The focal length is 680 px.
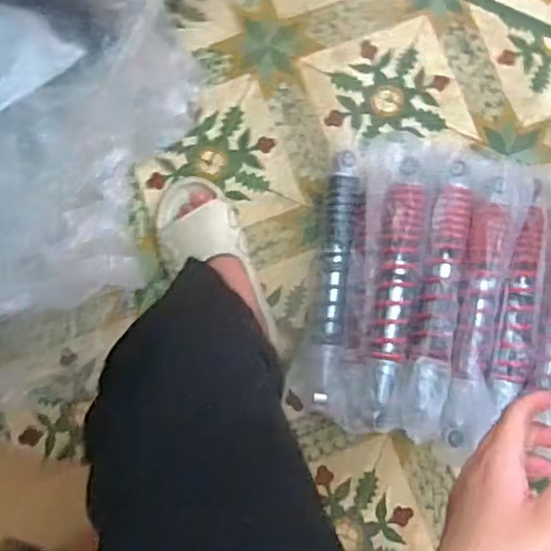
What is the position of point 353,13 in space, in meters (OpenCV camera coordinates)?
(0.118, -0.399, 1.011)

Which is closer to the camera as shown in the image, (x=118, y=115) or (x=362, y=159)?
(x=118, y=115)

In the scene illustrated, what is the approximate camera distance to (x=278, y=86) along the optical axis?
1.006 metres

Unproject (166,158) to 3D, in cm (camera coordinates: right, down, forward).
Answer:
(-16.0, -17.4, 100.7)

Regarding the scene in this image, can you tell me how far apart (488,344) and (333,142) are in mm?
363

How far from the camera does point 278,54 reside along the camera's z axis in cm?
100.0

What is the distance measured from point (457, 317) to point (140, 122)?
0.491 m

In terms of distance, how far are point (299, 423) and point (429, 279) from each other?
27.4cm

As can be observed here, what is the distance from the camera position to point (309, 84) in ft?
3.290

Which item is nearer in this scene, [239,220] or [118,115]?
[118,115]

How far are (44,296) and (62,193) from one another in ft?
0.447

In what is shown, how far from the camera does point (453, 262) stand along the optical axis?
35.12 inches

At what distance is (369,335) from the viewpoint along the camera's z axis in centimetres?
91.5

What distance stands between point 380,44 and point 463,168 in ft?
0.801

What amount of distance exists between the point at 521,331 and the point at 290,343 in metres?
0.318

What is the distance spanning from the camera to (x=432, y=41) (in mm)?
1012

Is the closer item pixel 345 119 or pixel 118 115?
pixel 118 115

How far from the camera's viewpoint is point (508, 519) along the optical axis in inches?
15.69

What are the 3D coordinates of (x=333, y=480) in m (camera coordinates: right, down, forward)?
(0.081, 0.285, 0.963)

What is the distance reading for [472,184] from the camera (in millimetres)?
909

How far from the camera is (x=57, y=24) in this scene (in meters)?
0.799
